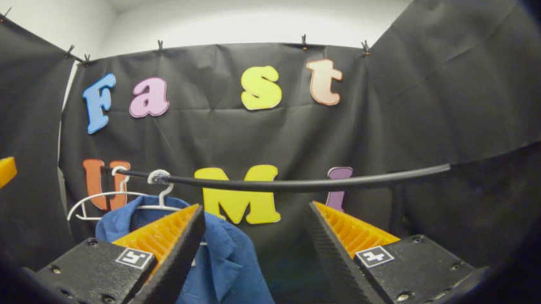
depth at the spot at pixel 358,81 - 100 cm
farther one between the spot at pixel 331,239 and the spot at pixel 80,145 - The spot at pixel 80,145
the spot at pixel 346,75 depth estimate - 99 cm
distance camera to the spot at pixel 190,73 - 89 cm
